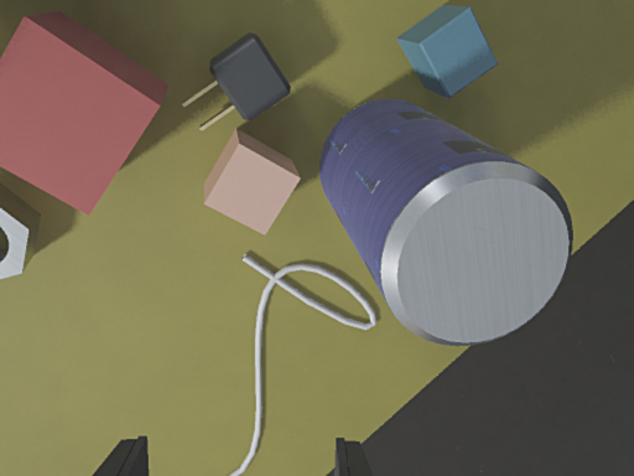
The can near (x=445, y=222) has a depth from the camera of 17.7 centimetres.
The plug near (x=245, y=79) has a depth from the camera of 24.5 centimetres.
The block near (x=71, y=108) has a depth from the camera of 21.1 centimetres.
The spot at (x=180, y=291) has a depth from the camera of 30.5 centimetres.
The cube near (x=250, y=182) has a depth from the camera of 25.6 centimetres.
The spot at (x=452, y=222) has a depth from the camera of 17.7 centimetres.
